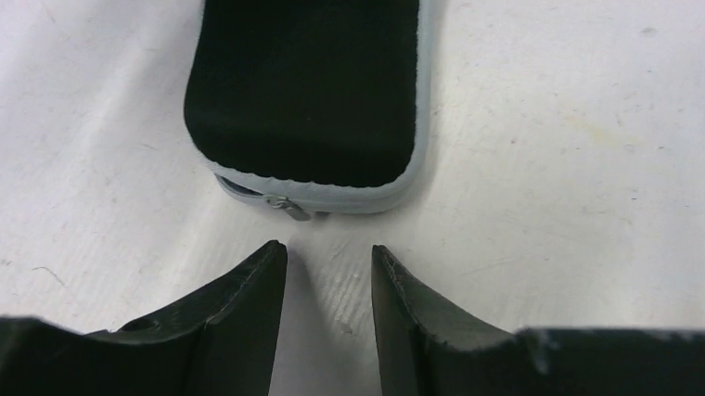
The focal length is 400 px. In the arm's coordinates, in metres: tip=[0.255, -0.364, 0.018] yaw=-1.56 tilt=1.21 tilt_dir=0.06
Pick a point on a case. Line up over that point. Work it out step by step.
Case: pixel (308, 98)
Going straight down, the gripper lands at: (329, 255)
Gap right in the image ≈ 0.001 m
Gap up in the image ≈ 0.036 m
Image right, in the arm's axes = (cos(yaw), sin(yaw)) = (cos(-1.56), sin(-1.56)) = (0.011, -1.000)
Image up, in the arm's axes = (-sin(yaw), cos(yaw)) = (1.000, 0.011)
Move = gap right × image right + gap up × image up = 0.001 × (0.011, -1.000) + 0.036 × (1.000, 0.011) = (0.036, -0.001) m
Goal = tip + move = (0.255, -0.364) + (0.036, -0.001) = (0.291, -0.365) m
Length of the move = √(0.036² + (-0.001)²) = 0.036 m
Lined up already (within 0.02 m)? 0.036 ≥ 0.02, so no
